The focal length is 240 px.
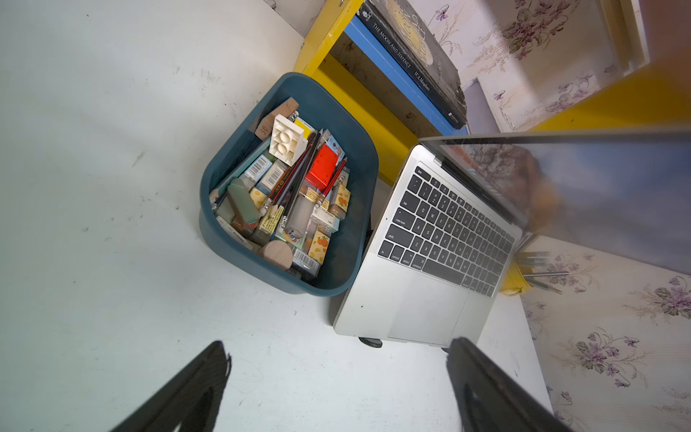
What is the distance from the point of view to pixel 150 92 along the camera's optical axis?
9.58 inches

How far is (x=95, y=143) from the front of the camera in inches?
7.84

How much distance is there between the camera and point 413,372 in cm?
33.6

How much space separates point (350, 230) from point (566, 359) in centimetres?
80.7

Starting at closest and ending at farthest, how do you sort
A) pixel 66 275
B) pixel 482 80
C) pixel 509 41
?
pixel 66 275 → pixel 509 41 → pixel 482 80

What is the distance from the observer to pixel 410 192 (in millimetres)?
257

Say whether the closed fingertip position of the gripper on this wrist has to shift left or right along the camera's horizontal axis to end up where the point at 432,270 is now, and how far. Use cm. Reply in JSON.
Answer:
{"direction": "right", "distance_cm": 11.3}

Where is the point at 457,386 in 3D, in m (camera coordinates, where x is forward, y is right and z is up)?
(0.089, 0.043, -0.060)

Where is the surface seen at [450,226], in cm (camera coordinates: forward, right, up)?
(29.5, 13.2, -1.5)

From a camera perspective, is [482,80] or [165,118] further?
[482,80]

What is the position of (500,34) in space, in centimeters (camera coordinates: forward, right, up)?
(47.9, 31.5, 33.1)

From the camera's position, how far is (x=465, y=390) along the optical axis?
0.084 meters

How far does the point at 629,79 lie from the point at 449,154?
52.1 cm

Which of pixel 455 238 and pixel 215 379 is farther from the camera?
pixel 455 238

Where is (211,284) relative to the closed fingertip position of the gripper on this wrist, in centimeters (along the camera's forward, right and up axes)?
(11.9, -11.5, -0.8)

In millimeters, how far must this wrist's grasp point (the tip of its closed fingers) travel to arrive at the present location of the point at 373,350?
241

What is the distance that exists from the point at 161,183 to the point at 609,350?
3.296 feet

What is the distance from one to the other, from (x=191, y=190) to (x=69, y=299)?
110 millimetres

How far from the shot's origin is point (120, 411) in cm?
15.8

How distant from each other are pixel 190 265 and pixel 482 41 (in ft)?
2.042

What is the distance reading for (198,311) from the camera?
0.202 metres

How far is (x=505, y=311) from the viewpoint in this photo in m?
0.615

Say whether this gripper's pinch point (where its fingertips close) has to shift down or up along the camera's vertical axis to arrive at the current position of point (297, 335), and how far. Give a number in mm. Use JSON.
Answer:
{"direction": "down", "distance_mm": 67}

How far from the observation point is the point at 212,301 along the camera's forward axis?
21.1 centimetres

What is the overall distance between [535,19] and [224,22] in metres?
0.552

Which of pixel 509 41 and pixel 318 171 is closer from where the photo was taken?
pixel 318 171

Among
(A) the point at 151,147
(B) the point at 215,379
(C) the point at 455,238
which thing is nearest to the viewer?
(B) the point at 215,379
